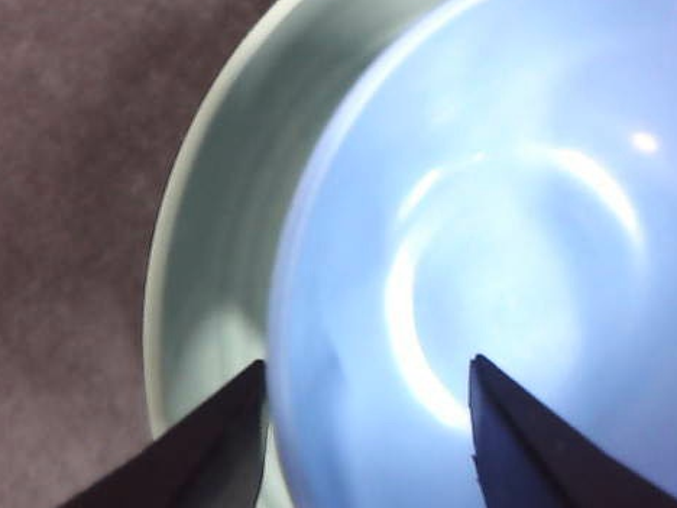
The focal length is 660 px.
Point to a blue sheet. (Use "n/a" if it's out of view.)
n/a

